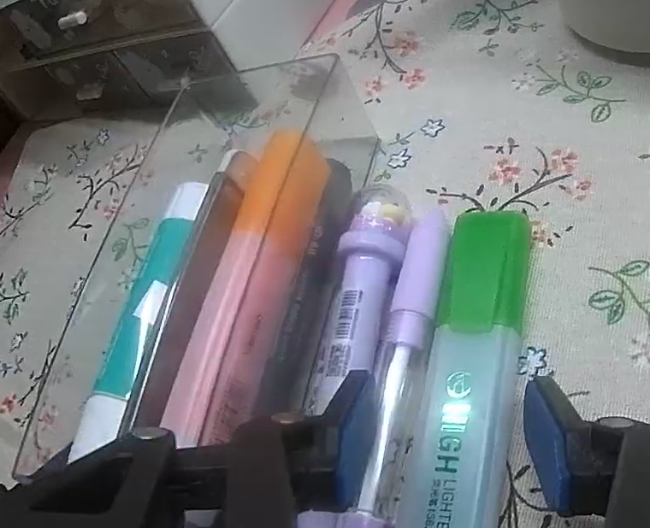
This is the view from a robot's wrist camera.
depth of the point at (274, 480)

8.2 centimetres

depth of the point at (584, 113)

20.7 centimetres

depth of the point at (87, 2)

26.6 centimetres

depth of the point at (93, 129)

34.0 centimetres

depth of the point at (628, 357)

15.6 centimetres

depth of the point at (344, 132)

21.4 centimetres

